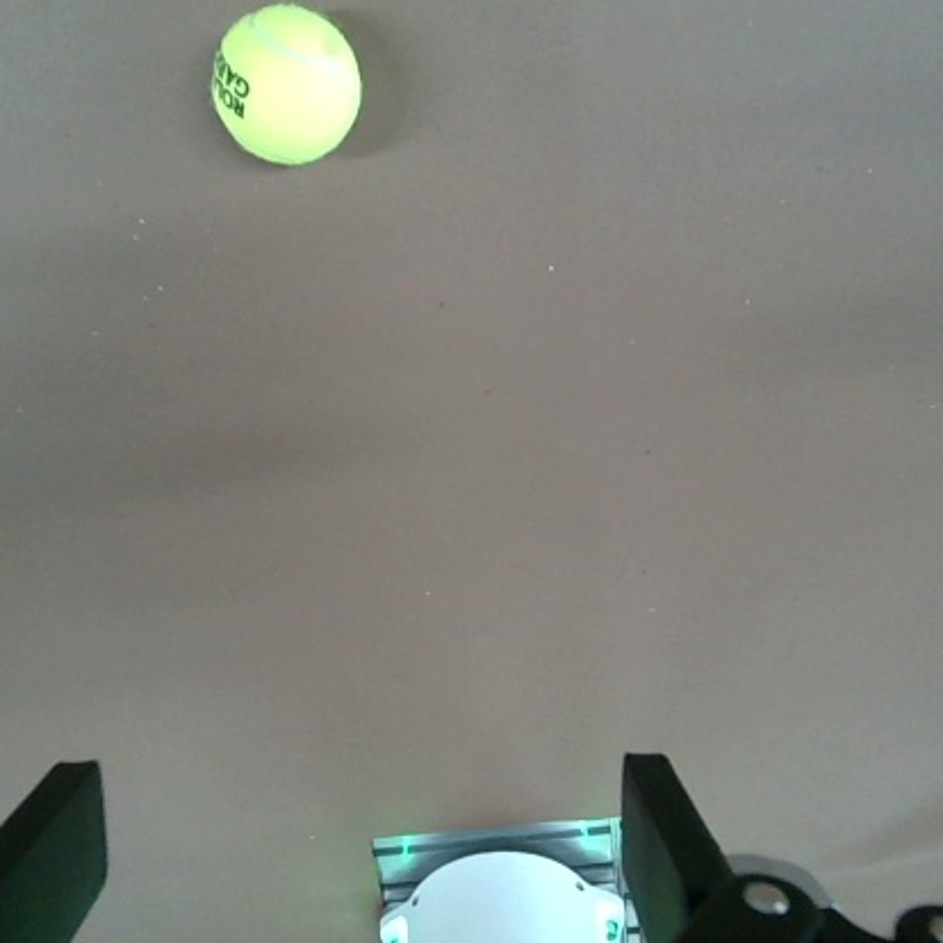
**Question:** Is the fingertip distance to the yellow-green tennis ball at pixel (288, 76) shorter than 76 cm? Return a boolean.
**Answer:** true

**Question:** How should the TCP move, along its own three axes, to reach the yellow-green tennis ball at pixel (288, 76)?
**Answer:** left by 4.8 cm, up by 20.1 cm, forward by 23.2 cm

